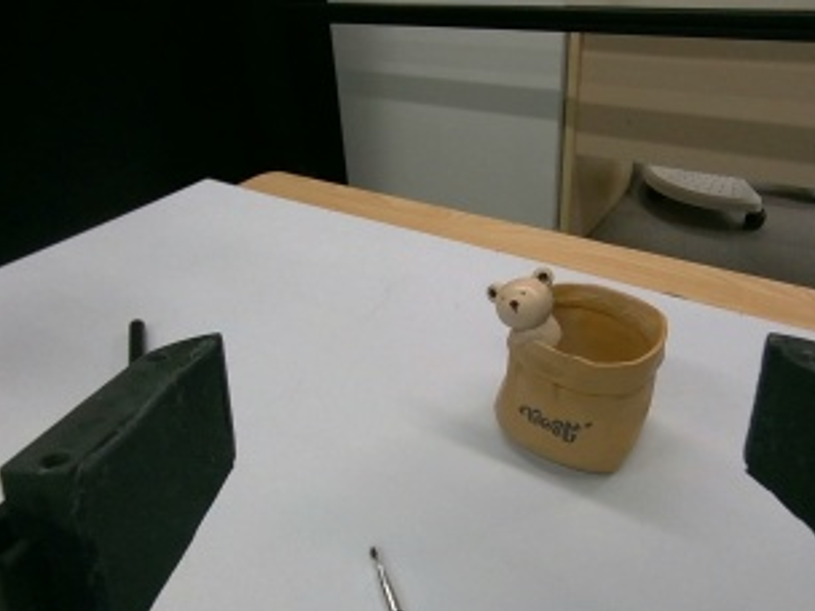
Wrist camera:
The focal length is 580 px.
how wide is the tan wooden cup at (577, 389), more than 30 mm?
yep
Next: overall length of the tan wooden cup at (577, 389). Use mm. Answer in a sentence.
The longest side of the tan wooden cup at (577, 389) is approximately 98 mm.
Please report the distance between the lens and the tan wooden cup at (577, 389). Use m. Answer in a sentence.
The distance from the camera to the tan wooden cup at (577, 389) is 0.275 m.
